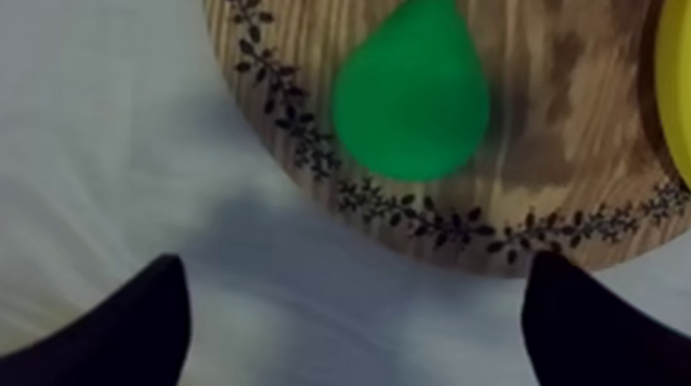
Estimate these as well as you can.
estimated depth of the pear @ x=415, y=102:
23.7 cm
estimated depth of the wooden board @ x=295, y=158:
29.9 cm
estimated depth of the spot at x=59, y=140:
33.1 cm
estimated depth of the spot at x=664, y=208:
27.8 cm
estimated depth of the spot at x=432, y=66:
23.2 cm
